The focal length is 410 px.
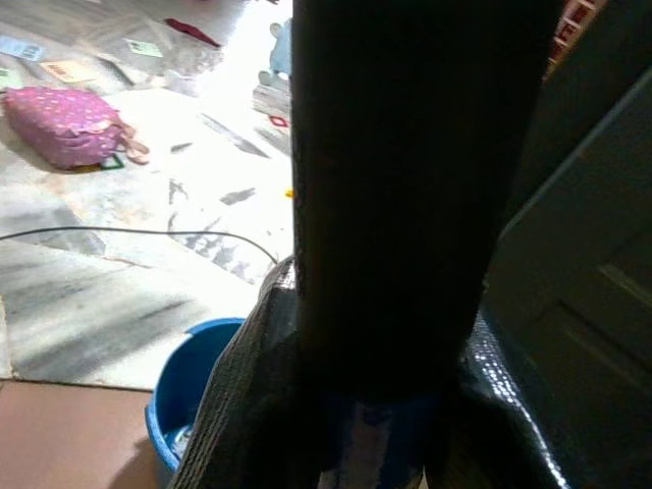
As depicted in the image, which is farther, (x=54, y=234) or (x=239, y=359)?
(x=54, y=234)

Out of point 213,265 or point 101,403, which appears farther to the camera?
point 213,265

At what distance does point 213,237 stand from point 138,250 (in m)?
0.203

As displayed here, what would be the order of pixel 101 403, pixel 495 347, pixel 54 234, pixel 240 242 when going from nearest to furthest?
pixel 495 347, pixel 101 403, pixel 54 234, pixel 240 242

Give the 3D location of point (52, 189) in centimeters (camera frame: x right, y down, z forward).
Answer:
(-70.6, -12.9, 105.7)

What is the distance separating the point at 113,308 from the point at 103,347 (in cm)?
9.6

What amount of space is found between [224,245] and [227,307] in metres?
0.210

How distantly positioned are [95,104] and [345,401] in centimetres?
136.3

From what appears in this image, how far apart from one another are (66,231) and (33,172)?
0.745 ft

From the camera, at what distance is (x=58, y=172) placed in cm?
110.7

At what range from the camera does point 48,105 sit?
107.8 centimetres

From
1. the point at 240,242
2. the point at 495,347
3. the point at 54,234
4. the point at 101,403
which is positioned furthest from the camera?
the point at 240,242

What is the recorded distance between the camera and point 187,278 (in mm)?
1030

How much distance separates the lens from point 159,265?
3.364 feet

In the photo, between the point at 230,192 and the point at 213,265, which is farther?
the point at 230,192

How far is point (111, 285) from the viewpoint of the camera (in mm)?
936

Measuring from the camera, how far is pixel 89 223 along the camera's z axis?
1.030m

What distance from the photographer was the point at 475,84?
2.09 inches

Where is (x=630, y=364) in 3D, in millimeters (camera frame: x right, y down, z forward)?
(448, 183, 607)

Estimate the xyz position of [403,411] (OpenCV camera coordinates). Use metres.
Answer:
(0.011, 0.025, 0.060)

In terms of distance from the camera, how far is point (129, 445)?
744mm

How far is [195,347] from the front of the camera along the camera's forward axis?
67.6 centimetres

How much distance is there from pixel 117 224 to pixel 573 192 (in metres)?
1.011
